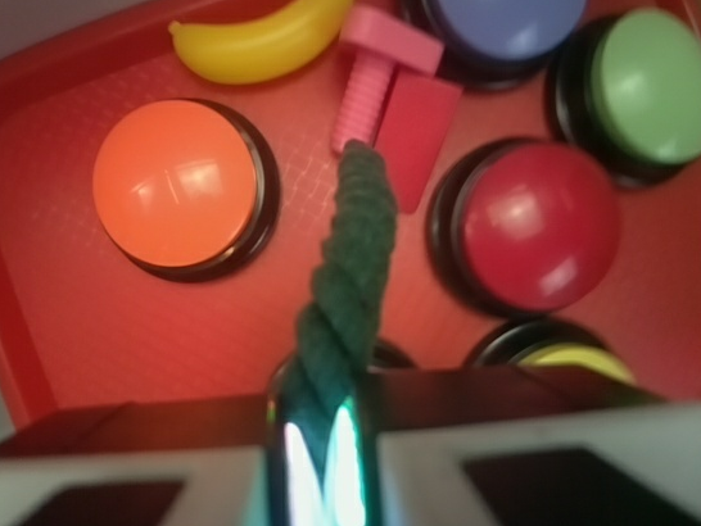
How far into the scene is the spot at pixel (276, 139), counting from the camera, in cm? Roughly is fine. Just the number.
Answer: 21
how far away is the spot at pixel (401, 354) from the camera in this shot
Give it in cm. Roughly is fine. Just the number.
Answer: 20
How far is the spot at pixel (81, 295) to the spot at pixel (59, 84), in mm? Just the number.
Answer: 108
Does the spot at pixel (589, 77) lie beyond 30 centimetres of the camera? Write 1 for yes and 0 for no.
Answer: 0
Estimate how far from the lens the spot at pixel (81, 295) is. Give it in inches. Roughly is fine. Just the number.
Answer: 8
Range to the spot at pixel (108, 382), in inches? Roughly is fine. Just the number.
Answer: 8
